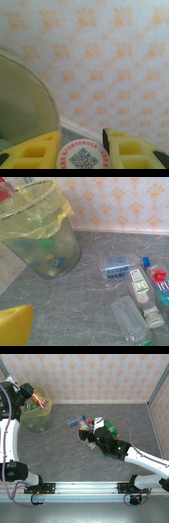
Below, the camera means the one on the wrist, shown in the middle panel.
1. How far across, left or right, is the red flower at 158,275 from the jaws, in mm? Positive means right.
153
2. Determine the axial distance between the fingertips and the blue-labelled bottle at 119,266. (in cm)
30.9
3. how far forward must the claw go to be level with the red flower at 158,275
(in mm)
252
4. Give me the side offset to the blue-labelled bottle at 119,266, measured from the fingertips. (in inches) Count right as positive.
2.1
